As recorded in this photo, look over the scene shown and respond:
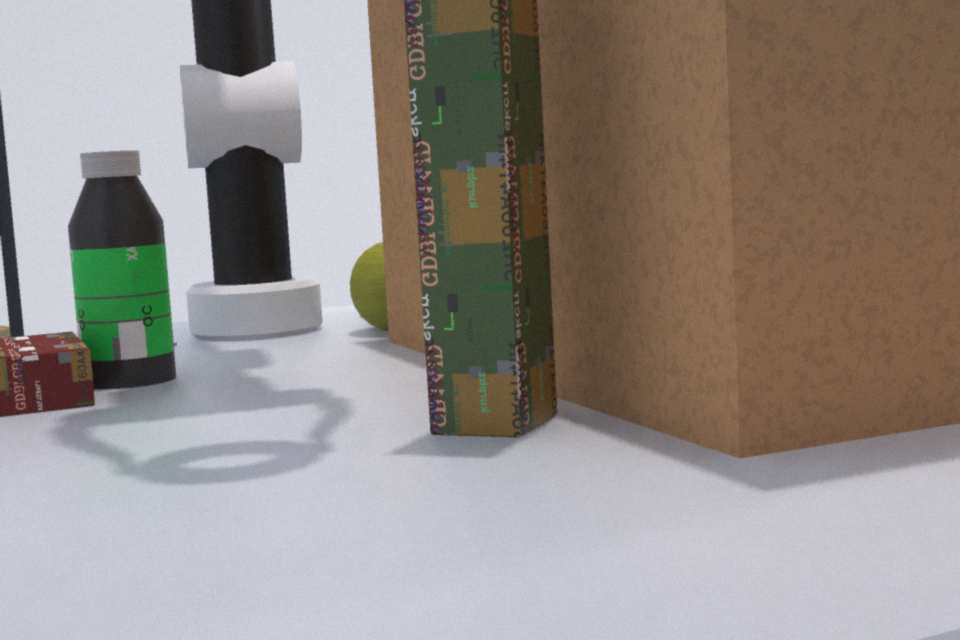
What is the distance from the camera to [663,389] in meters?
0.48

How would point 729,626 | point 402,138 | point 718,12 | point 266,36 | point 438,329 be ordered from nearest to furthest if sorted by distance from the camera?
1. point 729,626
2. point 718,12
3. point 438,329
4. point 402,138
5. point 266,36

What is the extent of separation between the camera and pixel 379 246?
0.82m

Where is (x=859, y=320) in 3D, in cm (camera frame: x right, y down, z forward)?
(13.3, 0.0, 45.1)

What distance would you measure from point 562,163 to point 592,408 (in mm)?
104

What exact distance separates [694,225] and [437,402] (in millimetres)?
123

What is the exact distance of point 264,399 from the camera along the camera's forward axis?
607 mm

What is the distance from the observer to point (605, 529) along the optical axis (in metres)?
0.36

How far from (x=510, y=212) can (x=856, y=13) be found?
140mm

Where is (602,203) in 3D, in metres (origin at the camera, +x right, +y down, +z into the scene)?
(0.049, -0.046, 0.511)

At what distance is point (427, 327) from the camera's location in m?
0.50

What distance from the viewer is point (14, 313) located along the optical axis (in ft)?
6.63

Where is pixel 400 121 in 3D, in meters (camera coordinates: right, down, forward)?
(-0.045, -0.112, 0.728)

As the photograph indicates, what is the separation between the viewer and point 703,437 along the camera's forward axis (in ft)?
1.50

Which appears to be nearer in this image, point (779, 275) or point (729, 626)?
point (729, 626)

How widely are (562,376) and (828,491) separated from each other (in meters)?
0.19

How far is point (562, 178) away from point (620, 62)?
0.07 metres

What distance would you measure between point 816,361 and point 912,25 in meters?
0.12

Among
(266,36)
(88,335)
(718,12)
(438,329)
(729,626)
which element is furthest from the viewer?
(266,36)

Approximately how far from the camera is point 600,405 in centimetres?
53.0

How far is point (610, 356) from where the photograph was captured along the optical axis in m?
0.52

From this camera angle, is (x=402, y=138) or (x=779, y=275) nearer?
(x=779, y=275)
